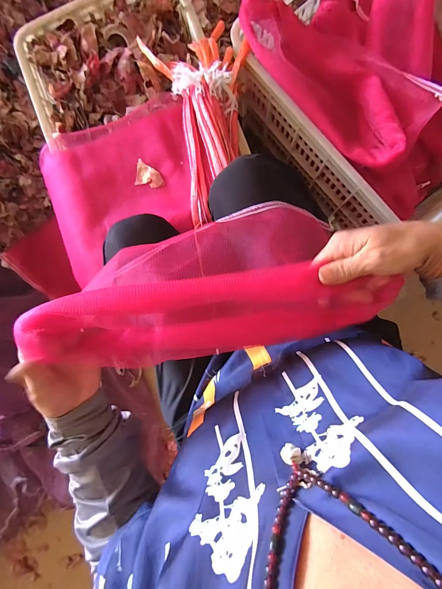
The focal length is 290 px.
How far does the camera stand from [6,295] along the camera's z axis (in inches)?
29.10

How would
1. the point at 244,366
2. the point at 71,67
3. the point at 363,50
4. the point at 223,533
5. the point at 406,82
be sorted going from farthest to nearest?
1. the point at 71,67
2. the point at 363,50
3. the point at 406,82
4. the point at 244,366
5. the point at 223,533

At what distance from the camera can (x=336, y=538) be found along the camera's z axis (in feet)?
0.525

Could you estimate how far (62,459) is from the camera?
13.15 inches

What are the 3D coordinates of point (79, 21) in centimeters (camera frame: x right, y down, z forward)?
(-29.3, -56.7, 60.7)

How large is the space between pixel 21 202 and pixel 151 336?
65.8 cm

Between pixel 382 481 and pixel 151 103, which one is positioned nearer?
pixel 382 481

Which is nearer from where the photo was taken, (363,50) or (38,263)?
(363,50)

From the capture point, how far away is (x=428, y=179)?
0.598m

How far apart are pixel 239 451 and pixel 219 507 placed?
45mm

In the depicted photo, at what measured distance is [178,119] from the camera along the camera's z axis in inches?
21.43

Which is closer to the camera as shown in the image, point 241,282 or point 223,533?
point 223,533

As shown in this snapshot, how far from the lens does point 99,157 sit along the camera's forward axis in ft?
1.839

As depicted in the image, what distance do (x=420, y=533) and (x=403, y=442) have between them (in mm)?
48

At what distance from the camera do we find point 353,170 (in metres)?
0.524

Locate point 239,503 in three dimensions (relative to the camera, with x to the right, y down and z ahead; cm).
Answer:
(1.4, 15.5, 21.7)

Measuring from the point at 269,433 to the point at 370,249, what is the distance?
0.197 m

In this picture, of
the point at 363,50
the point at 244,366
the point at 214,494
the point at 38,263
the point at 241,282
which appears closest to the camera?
the point at 214,494

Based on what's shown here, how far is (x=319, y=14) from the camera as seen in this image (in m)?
0.536

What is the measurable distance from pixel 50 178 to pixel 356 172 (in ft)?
1.955

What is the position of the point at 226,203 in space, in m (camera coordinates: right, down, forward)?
(0.008, -0.129, 0.417)

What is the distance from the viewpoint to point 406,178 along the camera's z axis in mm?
552

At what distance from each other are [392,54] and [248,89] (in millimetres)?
273
